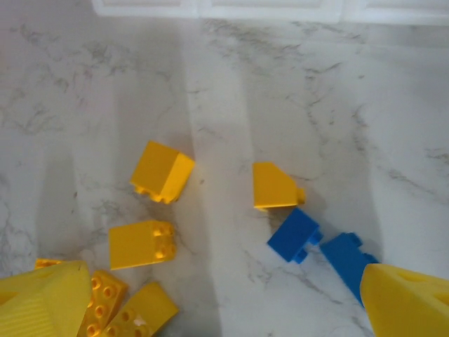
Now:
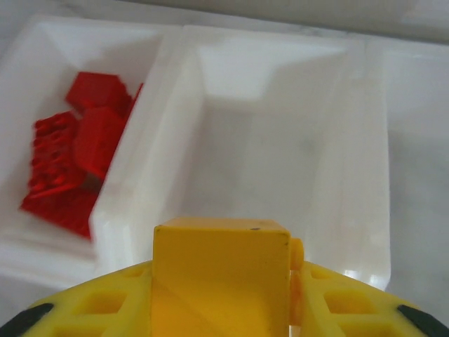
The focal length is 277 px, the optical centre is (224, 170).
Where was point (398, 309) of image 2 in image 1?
on the gripper
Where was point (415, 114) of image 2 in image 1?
out of view
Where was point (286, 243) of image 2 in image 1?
moved
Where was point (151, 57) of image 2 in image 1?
out of view
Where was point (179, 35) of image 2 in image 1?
out of view
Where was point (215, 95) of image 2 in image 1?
out of view
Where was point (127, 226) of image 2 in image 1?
out of view
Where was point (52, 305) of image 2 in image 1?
on the gripper
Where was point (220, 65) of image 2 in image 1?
out of view
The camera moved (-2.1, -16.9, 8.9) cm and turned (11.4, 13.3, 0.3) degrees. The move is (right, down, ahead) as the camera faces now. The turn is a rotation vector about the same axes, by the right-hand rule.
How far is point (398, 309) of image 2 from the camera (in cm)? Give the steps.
Same point in image 1: it moves with the camera, so can't triangulate
Depth by eye ≈ 6.2 cm
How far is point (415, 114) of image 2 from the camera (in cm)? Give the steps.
Same point in image 1: out of view, so can't triangulate
Depth by eye ≈ 20.6 cm
